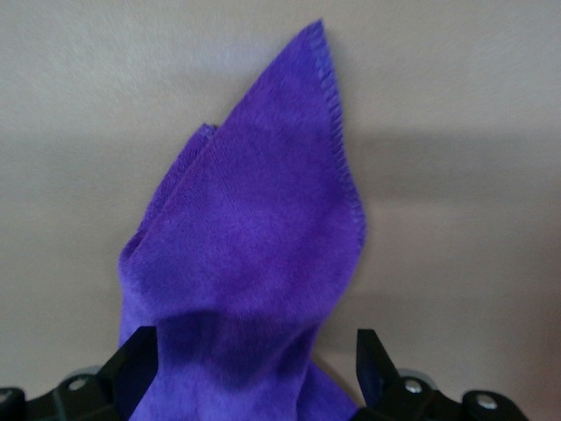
**What's the range from the camera to the cloth at (254,255)? Reply in plain English.**
The camera is separated from the cloth at (254,255) by 15.2 centimetres.

**From where this photo was taken, how far away is point (124,116)? Reply in plain English.**
The camera sees point (124,116) at a depth of 15.0 centimetres.

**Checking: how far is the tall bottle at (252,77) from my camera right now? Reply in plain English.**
The camera can't see the tall bottle from here.

**Depth to point (422,387), please. Reply in plain English.**
The z-distance from the camera to point (422,387) is 10.2 centimetres.

